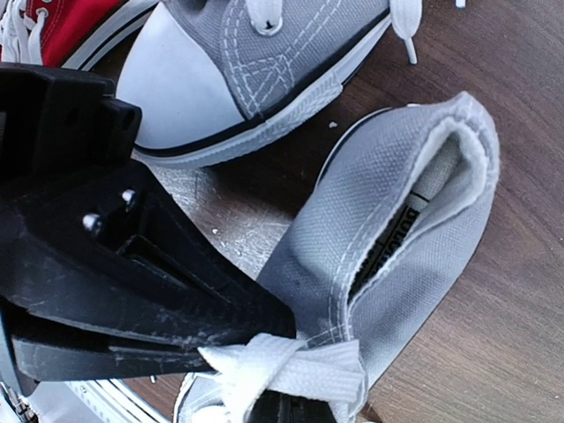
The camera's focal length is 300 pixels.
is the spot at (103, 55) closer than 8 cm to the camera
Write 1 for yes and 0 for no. 0
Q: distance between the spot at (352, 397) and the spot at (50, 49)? about 22.4 cm
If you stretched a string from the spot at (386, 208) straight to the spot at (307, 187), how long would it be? about 7.1 cm
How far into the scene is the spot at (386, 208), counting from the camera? about 6.3 cm
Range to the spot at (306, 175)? about 13.1 cm
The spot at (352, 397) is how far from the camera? about 6.4 cm
